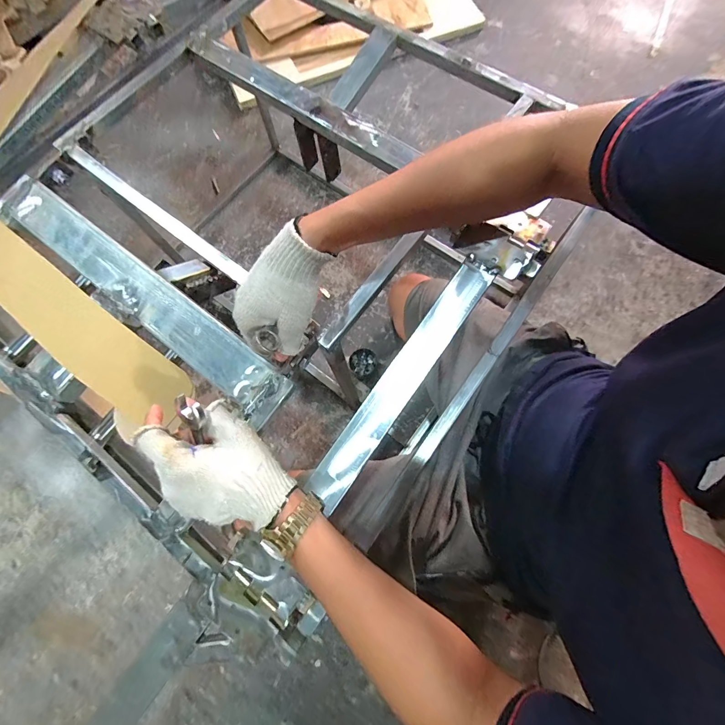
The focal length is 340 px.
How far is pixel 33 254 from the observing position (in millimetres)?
442

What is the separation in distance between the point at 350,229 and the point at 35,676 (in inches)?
39.07

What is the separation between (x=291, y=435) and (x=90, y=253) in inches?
19.49

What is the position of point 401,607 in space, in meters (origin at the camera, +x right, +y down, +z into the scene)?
(0.036, 0.225, 0.316)

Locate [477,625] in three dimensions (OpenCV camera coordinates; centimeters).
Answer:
(22.9, 52.4, 68.5)

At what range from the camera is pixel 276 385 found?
38.5cm

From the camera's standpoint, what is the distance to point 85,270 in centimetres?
43.5

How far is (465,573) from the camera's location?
408 millimetres

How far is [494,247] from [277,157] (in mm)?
853

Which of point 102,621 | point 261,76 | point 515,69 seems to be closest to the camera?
point 261,76

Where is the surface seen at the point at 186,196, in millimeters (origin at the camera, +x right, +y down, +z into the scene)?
(-483, -456, 947)

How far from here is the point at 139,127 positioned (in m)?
1.042

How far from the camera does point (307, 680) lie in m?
0.666

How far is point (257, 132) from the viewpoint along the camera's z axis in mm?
1079

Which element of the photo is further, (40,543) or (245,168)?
(245,168)

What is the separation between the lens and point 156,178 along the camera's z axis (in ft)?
3.166

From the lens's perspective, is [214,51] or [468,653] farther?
[214,51]

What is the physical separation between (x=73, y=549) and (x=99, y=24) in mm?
938

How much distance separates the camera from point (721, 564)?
16.7cm

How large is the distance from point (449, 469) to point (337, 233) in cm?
33.3

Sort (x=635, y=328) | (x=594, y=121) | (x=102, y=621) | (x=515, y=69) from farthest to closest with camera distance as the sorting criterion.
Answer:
(x=515, y=69) > (x=635, y=328) > (x=102, y=621) > (x=594, y=121)

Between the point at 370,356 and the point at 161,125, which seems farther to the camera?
the point at 161,125
